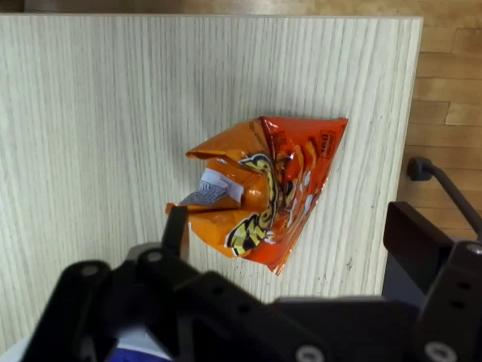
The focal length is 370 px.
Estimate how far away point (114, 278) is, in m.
0.111
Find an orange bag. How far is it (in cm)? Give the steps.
Position in the image: (269, 156)
Edge pixels: (224, 253), (274, 117)
Span in the image = √((274 - 224)² + (253 - 117)²) = 145 px
Physical span ≈ 8.3 cm
Distance = focal length · physical span / span in the image = 370 · 8.3 / 145 = 21.2 cm
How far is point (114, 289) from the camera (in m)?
0.109
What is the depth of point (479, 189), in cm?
100.3
